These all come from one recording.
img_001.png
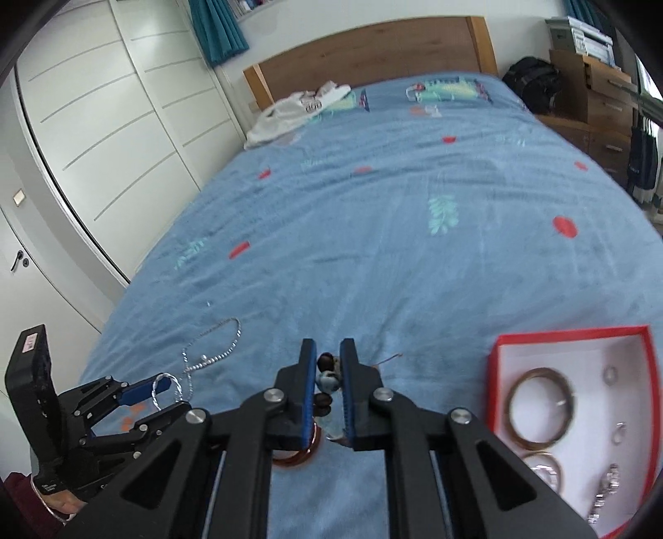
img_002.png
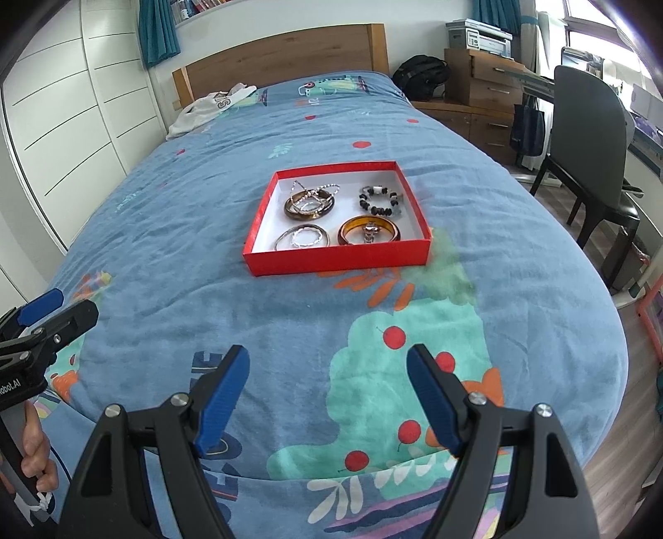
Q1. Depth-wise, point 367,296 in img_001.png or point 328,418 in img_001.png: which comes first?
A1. Point 328,418 in img_001.png.

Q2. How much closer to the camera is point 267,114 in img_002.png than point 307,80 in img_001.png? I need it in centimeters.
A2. 29.1cm.

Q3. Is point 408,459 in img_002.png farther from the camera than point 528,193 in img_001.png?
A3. No.

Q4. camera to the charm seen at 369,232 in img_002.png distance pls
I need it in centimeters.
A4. 30.9cm.

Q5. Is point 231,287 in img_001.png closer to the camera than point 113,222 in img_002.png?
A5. Yes.

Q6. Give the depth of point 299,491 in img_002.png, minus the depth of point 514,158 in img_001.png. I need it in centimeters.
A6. -24.1cm.

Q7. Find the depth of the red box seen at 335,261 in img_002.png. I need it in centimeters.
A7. 26.8cm.

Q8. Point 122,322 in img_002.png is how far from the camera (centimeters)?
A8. 28.0cm.

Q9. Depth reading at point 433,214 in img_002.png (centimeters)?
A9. 31.5cm.

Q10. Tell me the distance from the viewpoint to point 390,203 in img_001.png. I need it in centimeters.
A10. 39.5cm.

